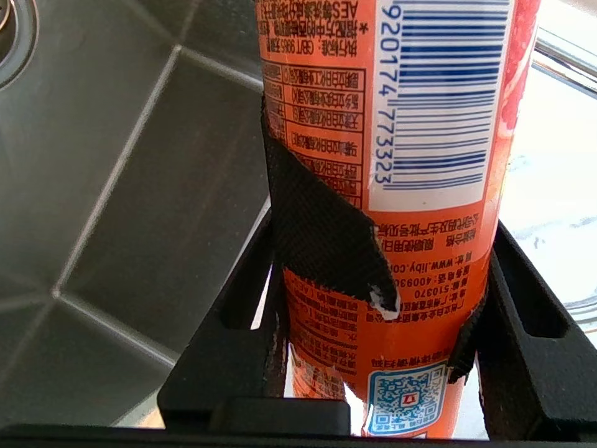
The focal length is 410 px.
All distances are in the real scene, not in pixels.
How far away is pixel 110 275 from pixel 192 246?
11.6 centimetres

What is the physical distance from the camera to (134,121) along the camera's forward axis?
0.550 meters

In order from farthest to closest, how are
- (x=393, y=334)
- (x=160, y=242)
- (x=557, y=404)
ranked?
(x=160, y=242) → (x=393, y=334) → (x=557, y=404)

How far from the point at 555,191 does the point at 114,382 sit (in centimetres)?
62.0

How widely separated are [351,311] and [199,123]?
0.498m

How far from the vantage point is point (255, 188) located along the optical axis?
1.766 ft

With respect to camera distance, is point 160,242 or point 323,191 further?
point 160,242

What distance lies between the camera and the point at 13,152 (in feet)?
1.455

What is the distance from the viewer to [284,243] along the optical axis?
3.74 inches

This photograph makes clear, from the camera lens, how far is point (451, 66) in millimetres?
67

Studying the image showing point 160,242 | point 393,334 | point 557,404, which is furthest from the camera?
point 160,242

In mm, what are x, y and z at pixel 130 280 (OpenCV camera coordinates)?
(-220, 74, 554)

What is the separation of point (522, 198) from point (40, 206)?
63.5cm

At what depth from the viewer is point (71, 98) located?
1.575 feet

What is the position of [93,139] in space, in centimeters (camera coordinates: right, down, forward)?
(-25.8, -10.8, 53.8)

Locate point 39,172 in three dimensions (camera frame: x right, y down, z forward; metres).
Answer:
(-0.295, -0.059, 0.490)

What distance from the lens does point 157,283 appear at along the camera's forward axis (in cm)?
55.1

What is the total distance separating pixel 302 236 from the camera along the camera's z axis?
0.289ft

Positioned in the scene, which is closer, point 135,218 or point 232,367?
point 232,367

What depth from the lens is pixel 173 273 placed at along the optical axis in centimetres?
55.0

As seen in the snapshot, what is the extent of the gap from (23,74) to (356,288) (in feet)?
1.490

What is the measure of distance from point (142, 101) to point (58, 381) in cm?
34.7

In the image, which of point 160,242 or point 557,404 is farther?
point 160,242
